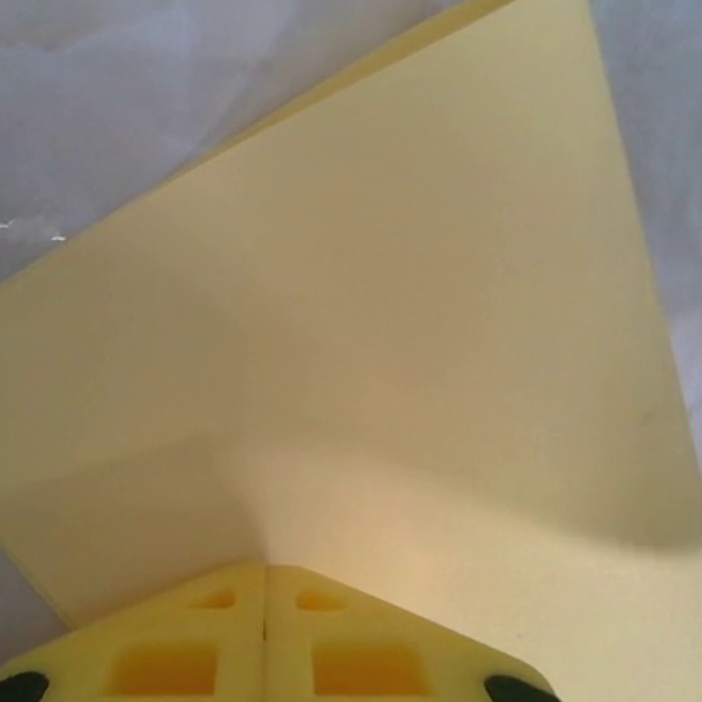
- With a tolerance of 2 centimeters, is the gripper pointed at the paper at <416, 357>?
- nope
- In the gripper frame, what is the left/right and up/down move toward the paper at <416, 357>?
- right: 2.0 centimeters, up: 2.8 centimeters
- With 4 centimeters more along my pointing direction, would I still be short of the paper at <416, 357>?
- nope
